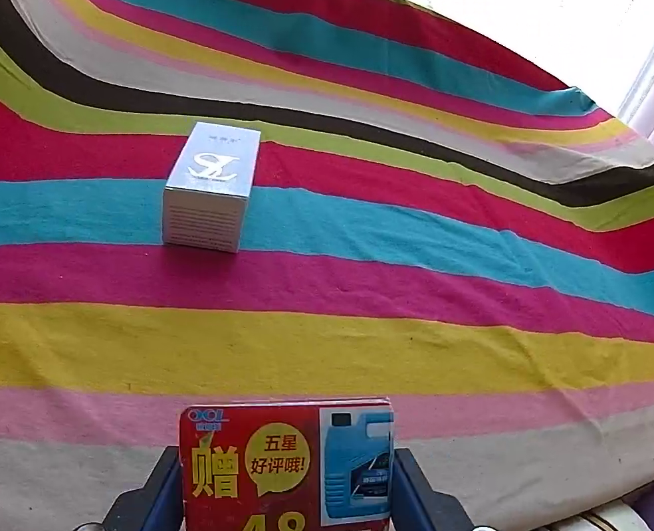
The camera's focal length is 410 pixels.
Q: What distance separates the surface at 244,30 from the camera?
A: 46.5 centimetres
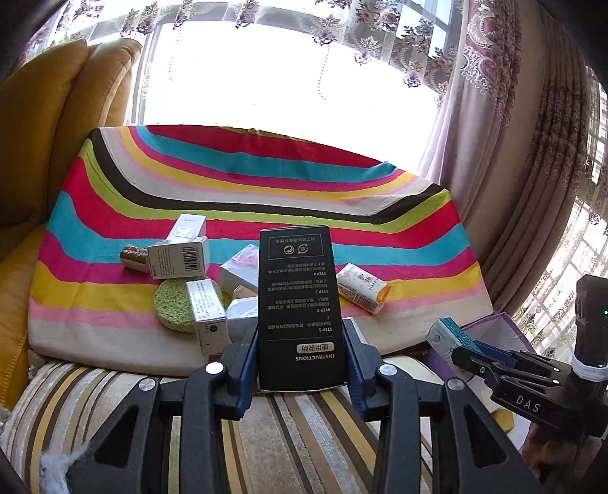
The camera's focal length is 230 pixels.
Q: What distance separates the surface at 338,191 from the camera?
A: 67.8 centimetres
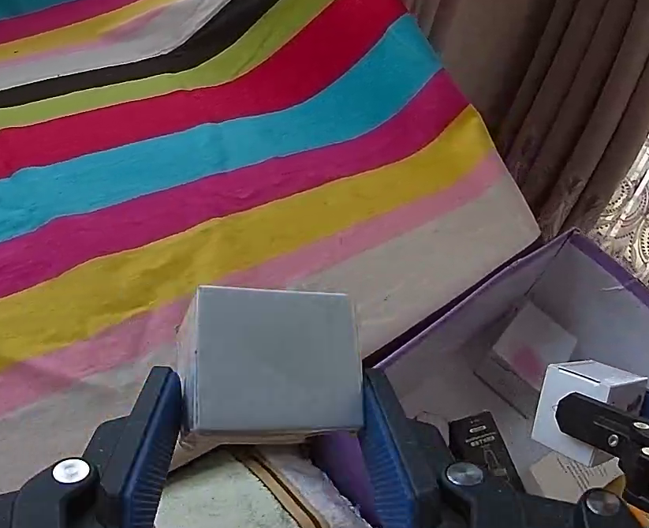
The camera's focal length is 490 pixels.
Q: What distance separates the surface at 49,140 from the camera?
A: 31.5 centimetres
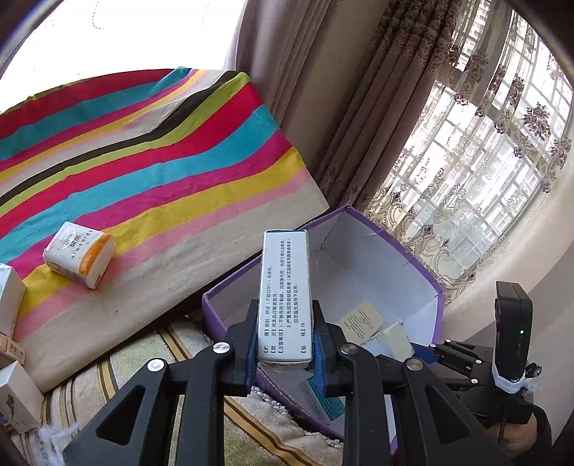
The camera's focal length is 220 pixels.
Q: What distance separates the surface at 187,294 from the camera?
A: 18.3 centimetres
